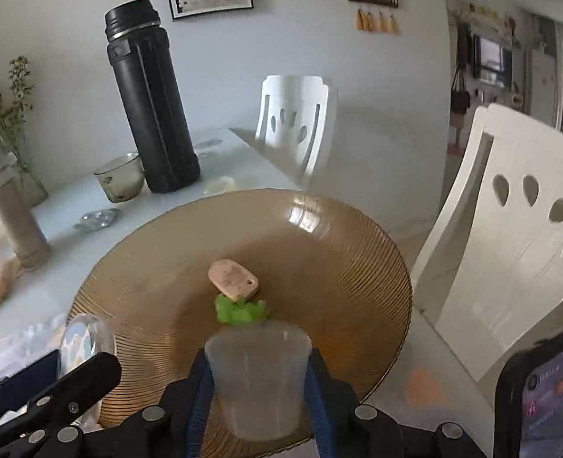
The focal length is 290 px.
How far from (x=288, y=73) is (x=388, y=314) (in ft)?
3.190

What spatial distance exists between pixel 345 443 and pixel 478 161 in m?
0.544

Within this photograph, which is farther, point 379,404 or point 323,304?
point 323,304

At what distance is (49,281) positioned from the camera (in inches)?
13.57

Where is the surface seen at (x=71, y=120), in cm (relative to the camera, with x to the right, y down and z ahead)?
(-64.7, -38.6, 71.6)

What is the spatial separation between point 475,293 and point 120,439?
1.853 feet

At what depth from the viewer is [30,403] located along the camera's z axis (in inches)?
2.53

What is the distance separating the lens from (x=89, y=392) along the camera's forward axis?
0.294 ft

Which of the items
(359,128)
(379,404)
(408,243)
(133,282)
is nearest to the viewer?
(379,404)

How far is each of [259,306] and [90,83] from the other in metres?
0.897

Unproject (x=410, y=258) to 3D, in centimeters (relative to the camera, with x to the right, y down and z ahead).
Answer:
(68.7, 13.2, 144.8)

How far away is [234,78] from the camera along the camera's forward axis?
886 mm

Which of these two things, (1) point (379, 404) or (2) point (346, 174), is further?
(2) point (346, 174)

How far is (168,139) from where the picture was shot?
1.538 ft

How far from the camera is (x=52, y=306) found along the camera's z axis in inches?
11.64

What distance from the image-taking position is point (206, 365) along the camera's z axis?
0.316ft

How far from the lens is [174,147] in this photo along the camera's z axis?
19.01 inches

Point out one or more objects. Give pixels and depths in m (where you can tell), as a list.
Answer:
- pink eraser (233, 280): 0.279 m
- frosted cup (260, 383)
- amber plate (348, 254): 0.246 m
